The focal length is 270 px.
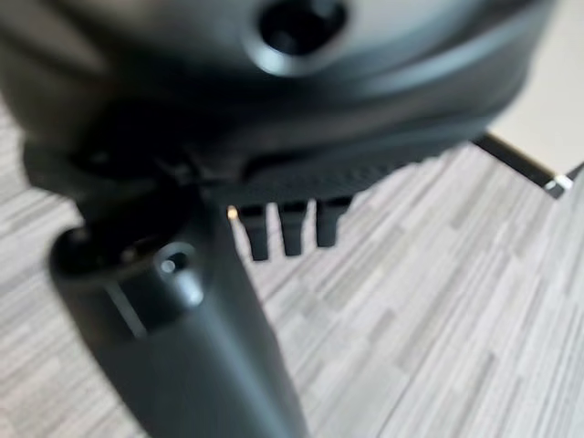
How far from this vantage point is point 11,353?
434 millimetres

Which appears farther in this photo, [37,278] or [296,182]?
[37,278]

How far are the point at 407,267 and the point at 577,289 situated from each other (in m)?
0.417

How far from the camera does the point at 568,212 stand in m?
0.707

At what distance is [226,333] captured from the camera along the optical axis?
2.42 inches

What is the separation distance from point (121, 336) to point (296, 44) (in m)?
0.060

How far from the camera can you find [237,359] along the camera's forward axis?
0.211 ft

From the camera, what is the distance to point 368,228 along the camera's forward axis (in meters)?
0.605

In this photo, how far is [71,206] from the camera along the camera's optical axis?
1.761ft

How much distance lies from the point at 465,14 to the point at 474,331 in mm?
656

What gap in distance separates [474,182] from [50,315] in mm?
938

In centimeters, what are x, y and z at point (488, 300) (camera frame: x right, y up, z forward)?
(41.6, -15.3, 58.2)

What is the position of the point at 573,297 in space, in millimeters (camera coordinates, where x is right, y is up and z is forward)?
(637, -157, 615)

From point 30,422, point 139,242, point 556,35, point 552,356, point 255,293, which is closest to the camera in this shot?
point 139,242

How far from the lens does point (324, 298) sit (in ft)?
1.756

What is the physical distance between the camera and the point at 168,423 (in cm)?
6.1

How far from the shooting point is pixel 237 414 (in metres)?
0.066

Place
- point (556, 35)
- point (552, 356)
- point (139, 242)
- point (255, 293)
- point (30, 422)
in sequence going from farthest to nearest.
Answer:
point (556, 35), point (552, 356), point (30, 422), point (255, 293), point (139, 242)

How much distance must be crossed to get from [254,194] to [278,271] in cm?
48.4

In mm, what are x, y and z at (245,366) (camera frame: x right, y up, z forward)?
(-11, -33, 66)

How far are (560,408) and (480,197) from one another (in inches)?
18.02

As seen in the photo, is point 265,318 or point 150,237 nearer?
point 150,237

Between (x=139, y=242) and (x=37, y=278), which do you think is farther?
(x=37, y=278)
